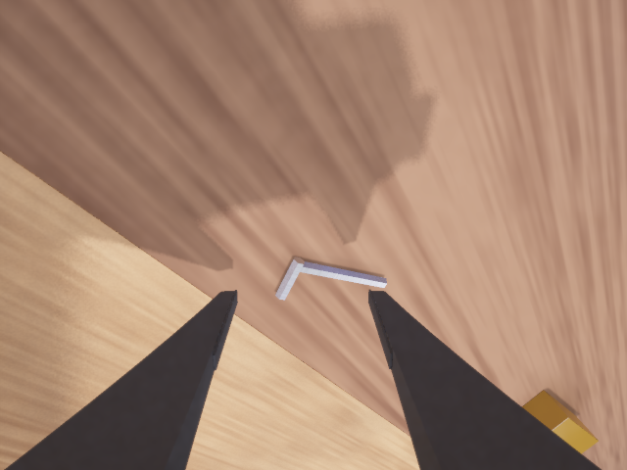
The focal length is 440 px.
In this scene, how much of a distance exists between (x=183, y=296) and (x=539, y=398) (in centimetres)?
23.8

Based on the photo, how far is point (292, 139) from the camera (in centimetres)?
12.5

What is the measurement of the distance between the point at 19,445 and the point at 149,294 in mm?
77

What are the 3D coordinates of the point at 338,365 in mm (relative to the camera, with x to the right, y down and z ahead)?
(11, 56, 190)

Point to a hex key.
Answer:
(325, 272)

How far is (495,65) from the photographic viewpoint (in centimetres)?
13.4

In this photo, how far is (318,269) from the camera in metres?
0.151

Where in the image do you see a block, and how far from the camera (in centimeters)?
[560,421], 25.9 centimeters

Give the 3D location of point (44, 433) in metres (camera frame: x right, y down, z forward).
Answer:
(-0.094, 0.069, 0.154)

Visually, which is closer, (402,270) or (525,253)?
(402,270)

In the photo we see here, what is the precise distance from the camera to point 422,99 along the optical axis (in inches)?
5.19

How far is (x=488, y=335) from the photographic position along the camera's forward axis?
0.217 meters

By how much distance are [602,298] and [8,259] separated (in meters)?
0.265

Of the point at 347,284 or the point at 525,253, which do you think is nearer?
the point at 347,284

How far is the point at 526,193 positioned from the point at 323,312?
91mm

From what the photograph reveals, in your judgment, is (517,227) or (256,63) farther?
(517,227)

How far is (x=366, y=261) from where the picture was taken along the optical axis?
0.161m

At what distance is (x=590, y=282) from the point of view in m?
0.222

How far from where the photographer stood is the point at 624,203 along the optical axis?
195 millimetres
